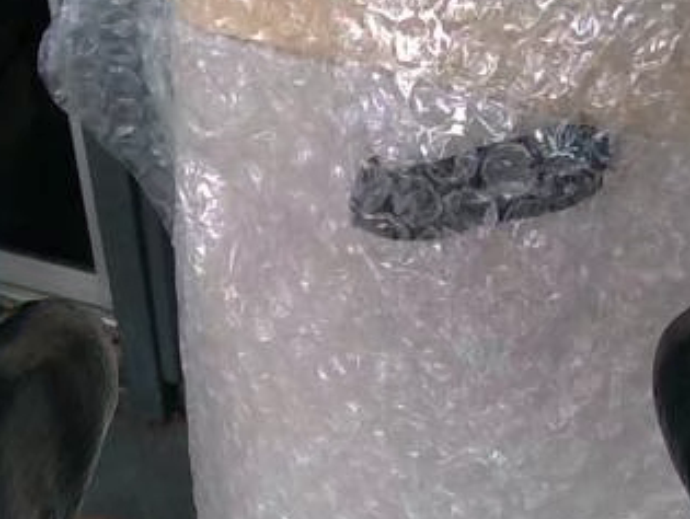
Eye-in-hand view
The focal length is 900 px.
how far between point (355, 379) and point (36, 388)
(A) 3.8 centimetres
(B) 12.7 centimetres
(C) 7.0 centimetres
(B) 12.7 centimetres
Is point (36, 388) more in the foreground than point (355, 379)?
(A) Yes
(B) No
(A) Yes
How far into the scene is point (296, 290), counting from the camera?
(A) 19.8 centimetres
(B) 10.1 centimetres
(A) 19.8 centimetres
